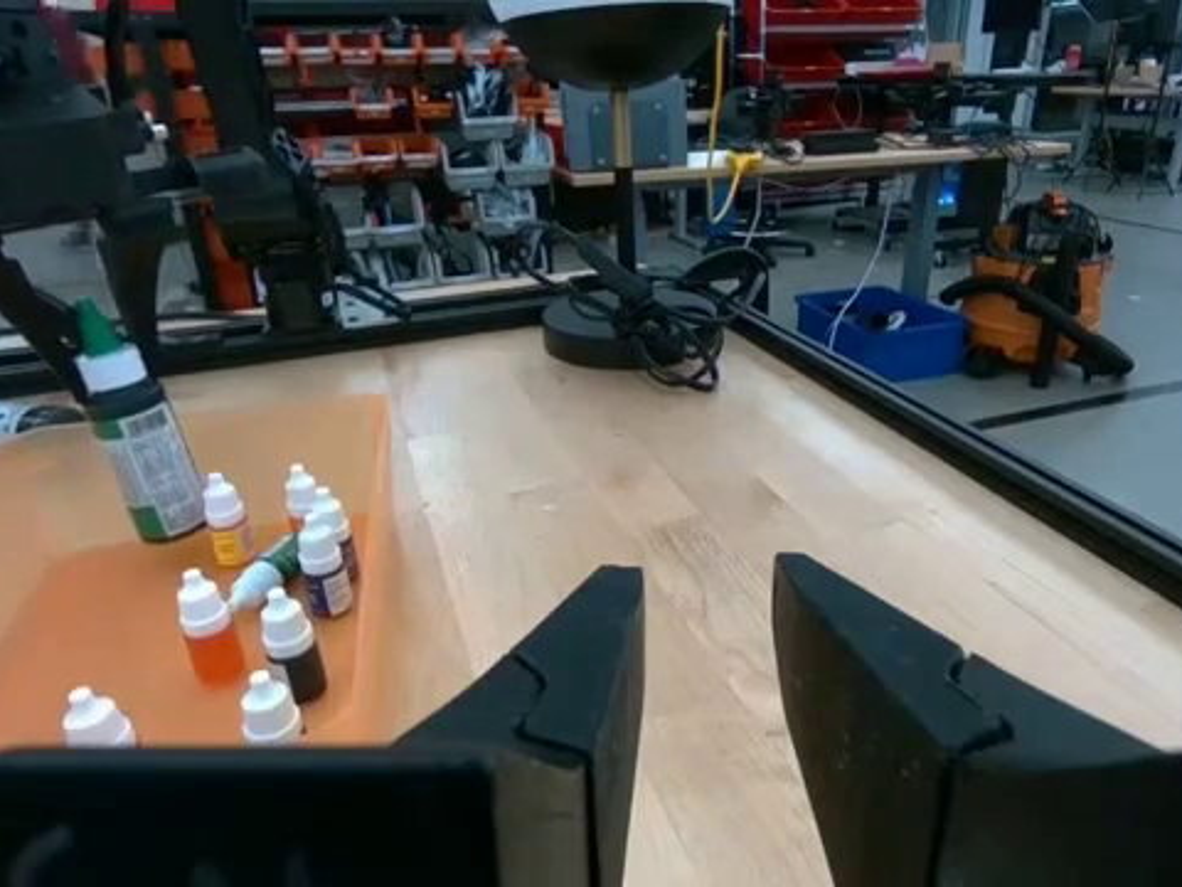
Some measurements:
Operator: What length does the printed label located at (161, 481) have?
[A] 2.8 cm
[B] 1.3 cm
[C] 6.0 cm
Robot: [C] 6.0 cm
